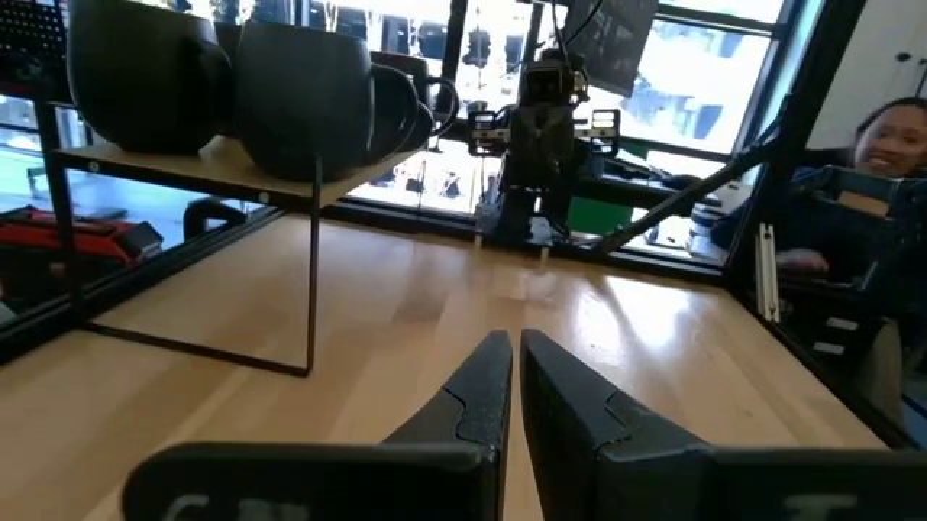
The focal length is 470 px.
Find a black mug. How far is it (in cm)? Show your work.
Location: (307, 74)
Opposite edges: (234, 94), (413, 121)
Span in pixels = sqrt((413 - 234)^2 + (121 - 94)^2) = 181 px
Physical span ≈ 13.4 cm
Depth = focal length * physical span / span in pixels = 470 * 13.4 / 181 = 34.8 cm
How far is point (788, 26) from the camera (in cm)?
314.4
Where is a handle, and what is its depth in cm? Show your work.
Location: (394, 89)
Opposite edges: (392, 151), (395, 69)
Span in pixels = sqrt((395 - 392)^2 + (151 - 69)^2) = 82 px
Physical span ≈ 6.5 cm
Depth = focal length * physical span / span in pixels = 470 * 6.5 / 82 = 37.3 cm
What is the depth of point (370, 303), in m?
0.52
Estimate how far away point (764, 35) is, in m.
3.18
